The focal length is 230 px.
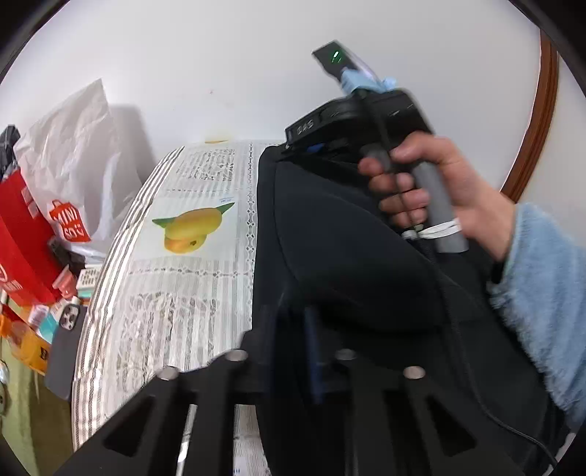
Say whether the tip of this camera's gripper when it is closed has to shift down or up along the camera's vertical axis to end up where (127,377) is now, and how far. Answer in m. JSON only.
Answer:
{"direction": "down", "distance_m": 0.046}

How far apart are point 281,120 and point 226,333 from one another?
0.34m

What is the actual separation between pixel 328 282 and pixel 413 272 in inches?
2.26

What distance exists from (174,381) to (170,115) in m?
0.39

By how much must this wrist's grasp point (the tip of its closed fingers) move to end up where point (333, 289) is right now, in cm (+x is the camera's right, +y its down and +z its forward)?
(2.4, -1.6, -0.9)

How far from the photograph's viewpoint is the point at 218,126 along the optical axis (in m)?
0.32

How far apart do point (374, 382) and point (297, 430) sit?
0.170 ft

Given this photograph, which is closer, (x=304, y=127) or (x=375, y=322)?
(x=375, y=322)

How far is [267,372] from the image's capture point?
0.234 feet

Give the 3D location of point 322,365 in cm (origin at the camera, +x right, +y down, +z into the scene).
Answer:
(1.1, 3.9, 7.1)

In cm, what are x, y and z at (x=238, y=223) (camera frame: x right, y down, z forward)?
(-4.8, -2.9, 20.4)

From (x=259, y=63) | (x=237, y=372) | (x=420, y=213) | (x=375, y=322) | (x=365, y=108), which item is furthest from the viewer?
(x=259, y=63)

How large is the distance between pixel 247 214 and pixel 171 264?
0.285 feet

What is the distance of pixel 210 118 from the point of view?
12.10 inches

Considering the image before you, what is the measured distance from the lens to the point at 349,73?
14.2cm

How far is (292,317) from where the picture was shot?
4.54 inches

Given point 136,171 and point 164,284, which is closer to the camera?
point 164,284

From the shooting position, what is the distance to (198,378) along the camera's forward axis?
0.07 meters

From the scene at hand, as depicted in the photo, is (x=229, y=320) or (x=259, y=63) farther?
(x=259, y=63)

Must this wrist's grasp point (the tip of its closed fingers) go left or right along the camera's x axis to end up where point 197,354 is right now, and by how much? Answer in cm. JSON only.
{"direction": "left", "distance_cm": 5.8}

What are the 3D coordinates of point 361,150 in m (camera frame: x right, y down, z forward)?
(0.065, -0.095, 0.185)

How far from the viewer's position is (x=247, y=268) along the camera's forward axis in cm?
17.5

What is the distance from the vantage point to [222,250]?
7.14 inches

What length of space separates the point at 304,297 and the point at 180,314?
8.9cm

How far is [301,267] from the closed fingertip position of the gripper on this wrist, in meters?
0.03

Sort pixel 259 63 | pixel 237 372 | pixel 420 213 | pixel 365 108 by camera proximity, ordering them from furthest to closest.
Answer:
pixel 259 63, pixel 420 213, pixel 365 108, pixel 237 372

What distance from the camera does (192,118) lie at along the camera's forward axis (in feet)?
0.98
